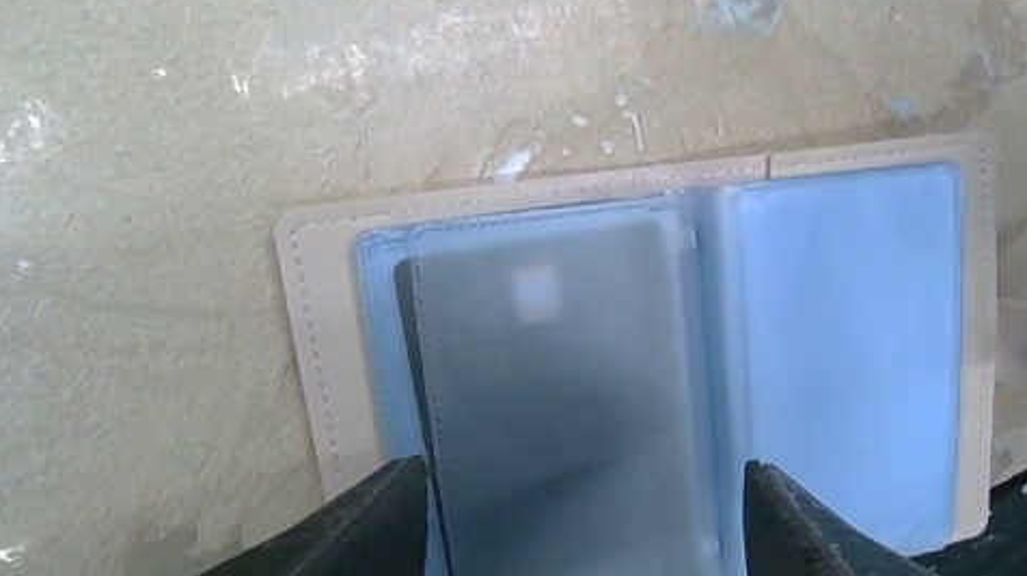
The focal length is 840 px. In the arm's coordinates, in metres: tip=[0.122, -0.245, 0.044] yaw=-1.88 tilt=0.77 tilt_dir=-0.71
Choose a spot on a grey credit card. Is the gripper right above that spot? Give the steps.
Grey credit card: pixel (544, 333)
Going straight down, the gripper lands at: (544, 446)
Error right in the picture ≈ 0.001 m
Error up in the picture ≈ 0.022 m
Picture right, in the arm's axes = (cos(yaw), sin(yaw)) = (cos(-1.88), sin(-1.88)) = (-0.304, -0.953)
Picture up, in the arm's axes = (-sin(yaw), cos(yaw)) = (0.953, -0.304)
Move = error right × picture right + error up × picture up = 0.001 × (-0.304, -0.953) + 0.022 × (0.953, -0.304) = (0.021, -0.008) m
Target = tip + move = (0.122, -0.245) + (0.021, -0.008) = (0.143, -0.253) m
Distance to move = √(0.021² + (-0.008)²) = 0.022 m
Lined up (within 0.02 m)? 0.022 ≥ 0.02, so no
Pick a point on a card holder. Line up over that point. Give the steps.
Card holder: pixel (587, 365)
Going straight down, the gripper lands at: (544, 446)
Error right in the picture ≈ 0.010 m
Error up in the picture ≈ 0.016 m
Picture right, in the arm's axes = (cos(yaw), sin(yaw)) = (cos(-1.88), sin(-1.88)) = (-0.304, -0.953)
Picture up, in the arm's axes = (-sin(yaw), cos(yaw)) = (0.953, -0.304)
Move = error right × picture right + error up × picture up = 0.010 × (-0.304, -0.953) + 0.016 × (0.953, -0.304) = (0.012, -0.014) m
Target = tip + move = (0.122, -0.245) + (0.012, -0.014) = (0.134, -0.259) m
Distance to move = √(0.012² + (-0.014)²) = 0.018 m
Lined up already (within 0.02 m)? 0.018 < 0.02, so yes
